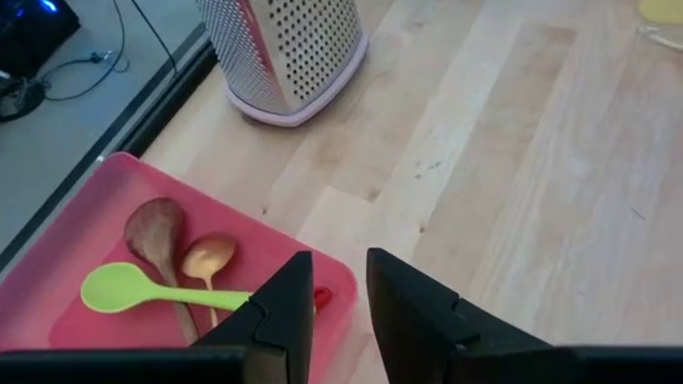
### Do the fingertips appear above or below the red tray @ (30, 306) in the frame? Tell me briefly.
The fingertips appear above the red tray @ (30, 306) in the frame.

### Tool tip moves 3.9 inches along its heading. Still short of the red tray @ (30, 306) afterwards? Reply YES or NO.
YES

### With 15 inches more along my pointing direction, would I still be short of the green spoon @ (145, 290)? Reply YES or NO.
NO

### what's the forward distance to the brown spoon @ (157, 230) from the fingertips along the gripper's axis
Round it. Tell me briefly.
Around 9 inches to go.

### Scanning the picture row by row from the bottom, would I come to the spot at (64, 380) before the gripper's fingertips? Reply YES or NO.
YES.

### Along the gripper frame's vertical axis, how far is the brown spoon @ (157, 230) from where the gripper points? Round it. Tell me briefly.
Shift 4 inches down.

